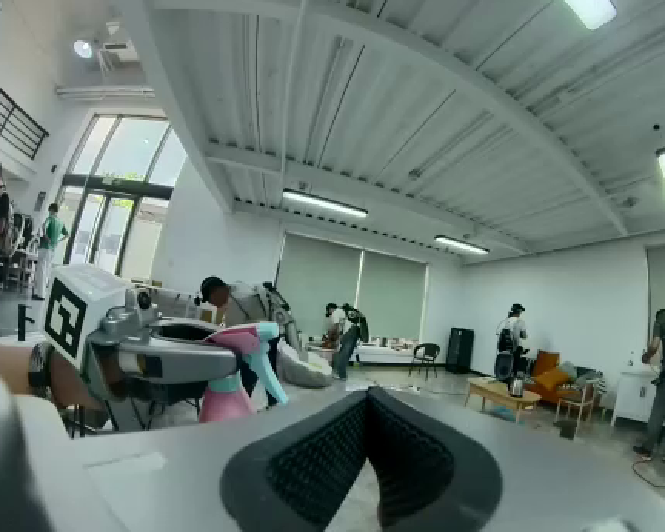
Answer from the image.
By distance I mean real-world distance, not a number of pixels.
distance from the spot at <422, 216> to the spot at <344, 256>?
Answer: 90.0 in.
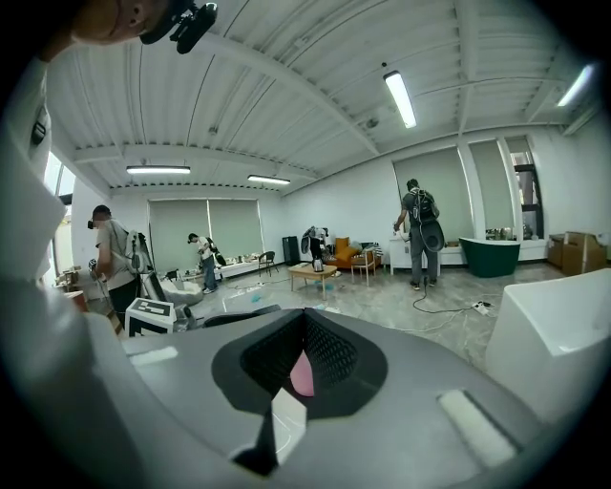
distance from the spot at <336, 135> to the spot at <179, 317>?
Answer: 128.3 in.
